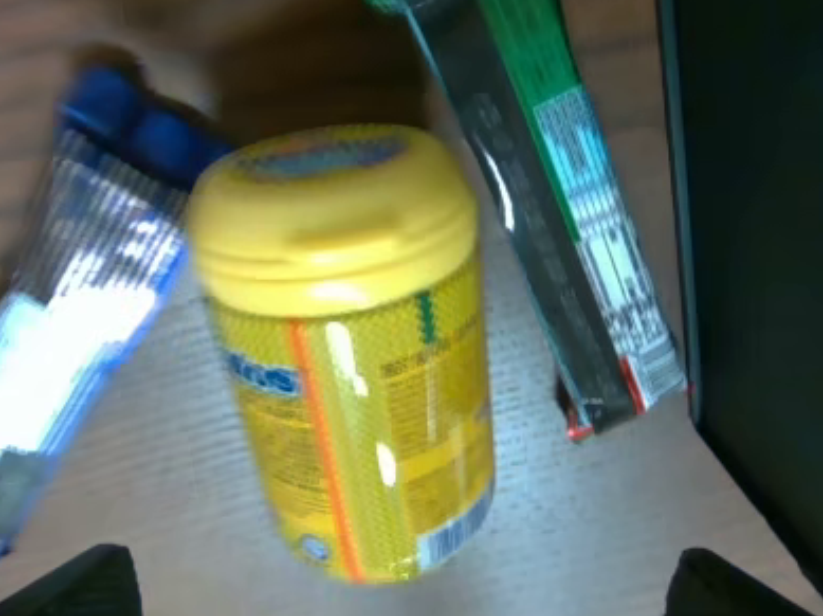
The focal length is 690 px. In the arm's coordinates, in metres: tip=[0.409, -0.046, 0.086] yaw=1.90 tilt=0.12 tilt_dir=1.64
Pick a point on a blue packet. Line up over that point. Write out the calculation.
Blue packet: at (102, 257)
Going straight down, the gripper lands at: (367, 421)
Gap right in the image ≈ -0.053 m
Gap up in the image ≈ 0.020 m
Image right, in the arm's axes = (cos(yaw), sin(yaw)) = (cos(1.90), sin(1.90)) = (-0.323, 0.946)
Image up, in the arm's axes = (-sin(yaw), cos(yaw)) = (-0.946, -0.323)
Move = gap right × image right + gap up × image up = -0.053 × (-0.323, 0.946) + 0.020 × (-0.946, -0.323) = (-0.002, -0.057) m
Target = tip + move = (0.409, -0.046) + (-0.002, -0.057) = (0.407, -0.103) m
Length of the move = √((-0.002)² + (-0.057)²) = 0.057 m
Lined up already (within 0.02 m)? 0.057 ≥ 0.02, so no
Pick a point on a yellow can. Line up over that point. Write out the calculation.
Yellow can: at (333, 210)
Going straight down, the gripper lands at: (367, 421)
Gap right in the image ≈ -0.005 m
Gap up in the image ≈ 0.039 m
Image right, in the arm's axes = (cos(yaw), sin(yaw)) = (cos(1.90), sin(1.90)) = (-0.323, 0.946)
Image up, in the arm's axes = (-sin(yaw), cos(yaw)) = (-0.946, -0.323)
Move = gap right × image right + gap up × image up = -0.005 × (-0.323, 0.946) + 0.039 × (-0.946, -0.323) = (-0.035, -0.017) m
Target = tip + move = (0.409, -0.046) + (-0.035, -0.017) = (0.374, -0.063) m
Length of the move = √((-0.035)² + (-0.017)²) = 0.039 m
Lined up already (within 0.02 m)? 0.039 ≥ 0.02, so no
